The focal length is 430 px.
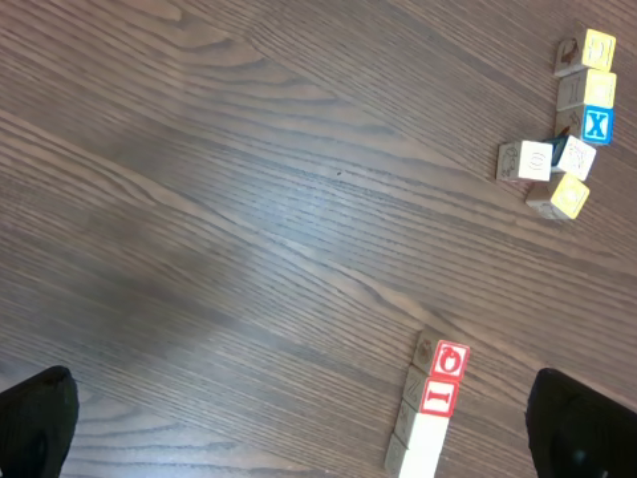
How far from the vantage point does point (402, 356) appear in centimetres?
37.3

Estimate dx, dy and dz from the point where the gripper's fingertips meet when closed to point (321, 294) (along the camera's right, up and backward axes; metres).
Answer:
(0.008, -0.011, -0.256)

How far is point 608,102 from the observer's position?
377 mm

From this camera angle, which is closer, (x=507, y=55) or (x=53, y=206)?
(x=53, y=206)

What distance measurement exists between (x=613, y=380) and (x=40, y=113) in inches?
21.85

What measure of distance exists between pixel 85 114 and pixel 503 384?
0.41 meters

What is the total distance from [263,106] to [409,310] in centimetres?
20.6

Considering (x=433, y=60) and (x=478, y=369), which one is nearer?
(x=433, y=60)

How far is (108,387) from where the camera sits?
31.0 cm

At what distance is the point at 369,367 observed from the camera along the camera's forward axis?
1.200 feet

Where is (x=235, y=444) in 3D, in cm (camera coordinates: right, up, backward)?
(-6.6, -16.3, -33.8)

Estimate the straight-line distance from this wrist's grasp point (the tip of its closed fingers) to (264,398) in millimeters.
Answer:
268

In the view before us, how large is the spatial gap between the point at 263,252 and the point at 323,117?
0.385ft

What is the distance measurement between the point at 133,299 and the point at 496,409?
33.3 centimetres

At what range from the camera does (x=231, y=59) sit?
0.32 metres

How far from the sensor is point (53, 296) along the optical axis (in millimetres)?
297

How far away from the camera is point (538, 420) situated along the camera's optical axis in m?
0.09

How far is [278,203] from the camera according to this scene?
33.8cm

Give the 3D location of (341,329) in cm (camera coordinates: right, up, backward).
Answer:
(1.9, -7.5, -35.7)

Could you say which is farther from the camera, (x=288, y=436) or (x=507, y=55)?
(x=507, y=55)

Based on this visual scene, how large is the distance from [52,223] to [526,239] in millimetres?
391

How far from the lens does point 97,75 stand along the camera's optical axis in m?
0.30

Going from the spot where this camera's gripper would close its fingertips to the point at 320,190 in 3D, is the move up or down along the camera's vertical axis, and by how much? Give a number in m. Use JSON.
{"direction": "up", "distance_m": 0.073}

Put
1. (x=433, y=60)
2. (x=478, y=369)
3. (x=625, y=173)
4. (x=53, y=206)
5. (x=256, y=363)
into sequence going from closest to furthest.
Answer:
(x=53, y=206) < (x=256, y=363) < (x=433, y=60) < (x=478, y=369) < (x=625, y=173)

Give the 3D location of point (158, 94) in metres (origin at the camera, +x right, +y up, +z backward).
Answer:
(-0.117, 0.105, -0.309)

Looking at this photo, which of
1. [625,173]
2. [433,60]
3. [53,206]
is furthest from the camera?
[625,173]

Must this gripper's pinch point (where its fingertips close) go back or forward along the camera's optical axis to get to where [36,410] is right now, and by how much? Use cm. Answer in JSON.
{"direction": "back", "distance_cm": 2.1}
